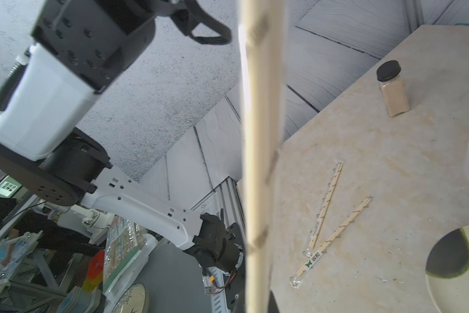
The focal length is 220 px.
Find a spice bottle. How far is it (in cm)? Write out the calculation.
Pixel: (389, 78)
Edges: (385, 62), (400, 113)
Size in pixels = √((400 − 385)² + (113 − 62)²) = 53 px
Real size ≈ 10.7 cm
Depth = focal length × real size / size in pixels = 220 × 10.7 / 53 = 44.4 cm
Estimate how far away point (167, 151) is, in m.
0.654
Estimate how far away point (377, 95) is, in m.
0.555
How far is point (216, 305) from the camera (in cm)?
47.8
